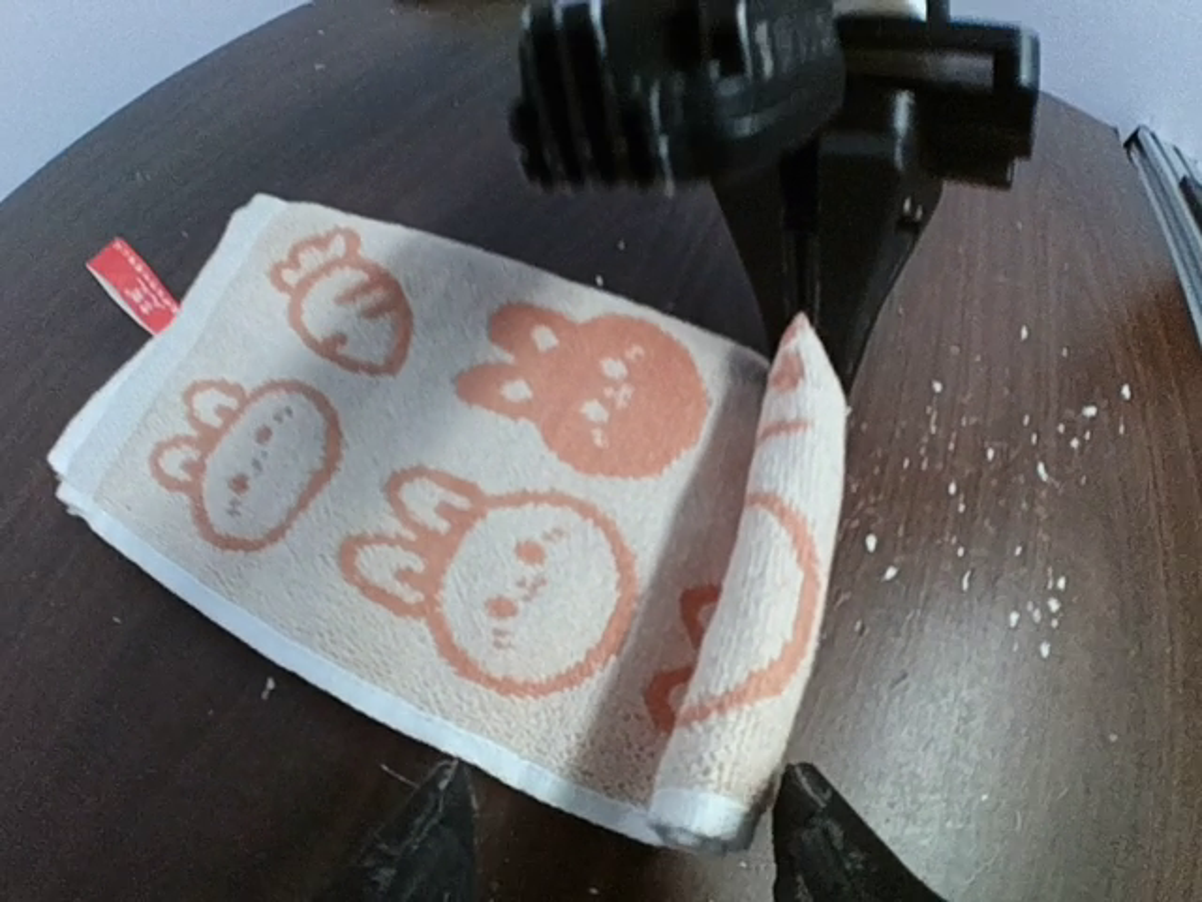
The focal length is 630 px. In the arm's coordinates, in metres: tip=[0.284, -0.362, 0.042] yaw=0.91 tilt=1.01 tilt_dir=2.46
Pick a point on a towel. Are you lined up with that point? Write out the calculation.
Towel: pixel (491, 497)
Spot straight below the gripper: (617, 808)
Gap right in the image ≈ -0.032 m
Gap up in the image ≈ 0.070 m
Image right, in the arm's axes = (cos(yaw), sin(yaw)) = (cos(0.91), sin(0.91)) = (0.614, 0.790)
Image up, in the arm's axes = (-sin(yaw), cos(yaw)) = (-0.790, 0.614)
Move = gap right · image right + gap up · image up = -0.032 · (0.614, 0.790) + 0.070 · (-0.790, 0.614) = (-0.075, 0.018) m
Target = tip + move = (0.284, -0.362) + (-0.075, 0.018) = (0.209, -0.344) m
Distance to move = √((-0.075)² + 0.018²) = 0.077 m
Lined up (within 0.02 m)? 0.077 ≥ 0.02, so no
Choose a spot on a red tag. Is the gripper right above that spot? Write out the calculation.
Red tag: pixel (147, 305)
Spot straight below the gripper: (617, 808)
Gap right in the image ≈ -0.164 m
Gap up in the image ≈ 0.133 m
Image right, in the arm's axes = (cos(yaw), sin(yaw)) = (cos(0.91), sin(0.91)) = (0.614, 0.790)
Image up, in the arm's axes = (-sin(yaw), cos(yaw)) = (-0.790, 0.614)
Move = gap right · image right + gap up · image up = -0.164 · (0.614, 0.790) + 0.133 · (-0.790, 0.614) = (-0.206, -0.048) m
Target = tip + move = (0.284, -0.362) + (-0.206, -0.048) = (0.078, -0.410) m
Distance to move = √((-0.206)² + (-0.048)²) = 0.212 m
Lined up (within 0.02 m)? 0.212 ≥ 0.02, so no
